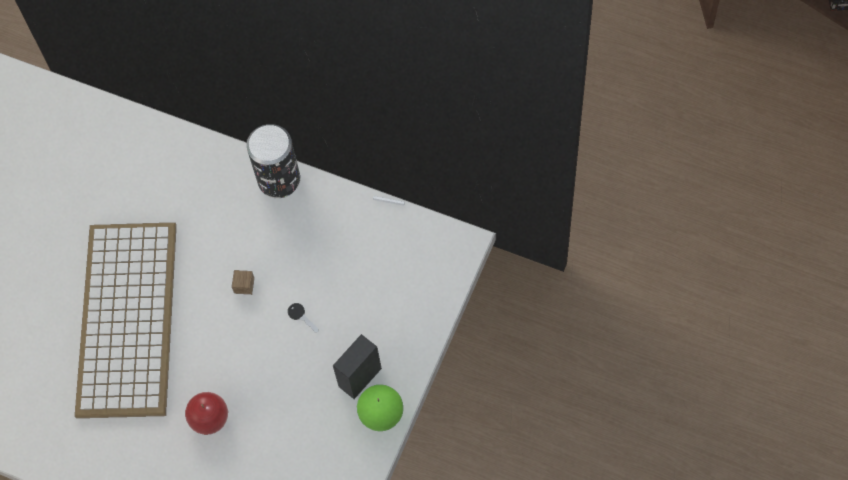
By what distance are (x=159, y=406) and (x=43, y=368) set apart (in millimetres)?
189

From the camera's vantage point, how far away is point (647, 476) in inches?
124.07

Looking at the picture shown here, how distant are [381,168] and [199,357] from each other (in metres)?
1.015

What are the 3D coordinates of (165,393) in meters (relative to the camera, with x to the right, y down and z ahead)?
(-0.370, 0.220, 2.279)

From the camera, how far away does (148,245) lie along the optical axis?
2371mm

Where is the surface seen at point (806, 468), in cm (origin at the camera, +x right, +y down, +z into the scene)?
(75.5, 45.1, 314.4)

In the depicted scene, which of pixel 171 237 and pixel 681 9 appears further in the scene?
pixel 681 9

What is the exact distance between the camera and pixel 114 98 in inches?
98.29

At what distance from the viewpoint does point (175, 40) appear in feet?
10.187

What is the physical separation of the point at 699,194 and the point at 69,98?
1460 mm

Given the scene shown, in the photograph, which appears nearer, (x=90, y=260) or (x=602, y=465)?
(x=90, y=260)

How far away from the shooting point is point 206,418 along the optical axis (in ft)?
7.282

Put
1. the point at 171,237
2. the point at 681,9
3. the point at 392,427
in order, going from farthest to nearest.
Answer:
the point at 681,9
the point at 171,237
the point at 392,427

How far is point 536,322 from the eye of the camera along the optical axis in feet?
10.809

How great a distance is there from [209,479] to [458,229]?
0.518 metres

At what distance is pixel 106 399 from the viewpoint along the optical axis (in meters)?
2.278

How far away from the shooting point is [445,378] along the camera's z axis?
10.673 ft

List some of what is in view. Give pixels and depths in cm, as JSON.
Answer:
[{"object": "block", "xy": [243, 282], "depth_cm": 232.9}, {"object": "box", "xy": [357, 366], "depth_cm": 219.8}]
